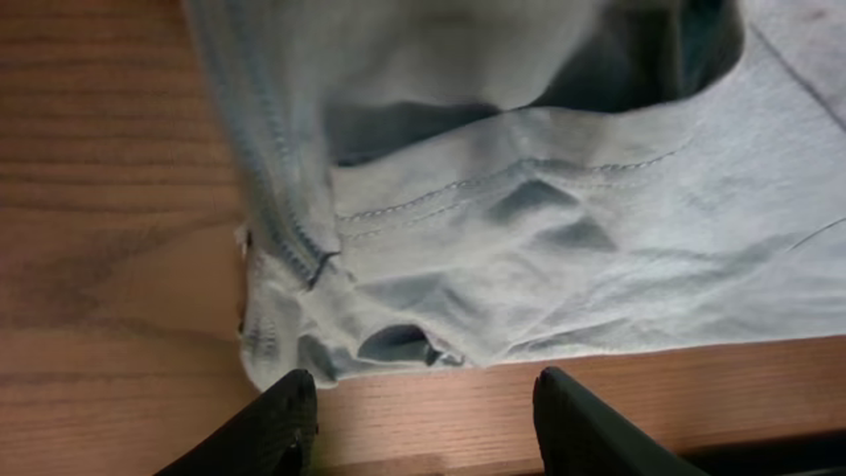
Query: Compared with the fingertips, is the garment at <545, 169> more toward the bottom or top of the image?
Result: top
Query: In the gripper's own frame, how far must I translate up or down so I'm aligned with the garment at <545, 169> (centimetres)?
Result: 2.8 up
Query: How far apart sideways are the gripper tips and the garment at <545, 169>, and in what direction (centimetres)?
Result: 4.2 to the right
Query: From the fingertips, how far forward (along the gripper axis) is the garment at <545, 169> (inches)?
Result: 2.8
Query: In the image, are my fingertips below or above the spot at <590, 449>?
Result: above
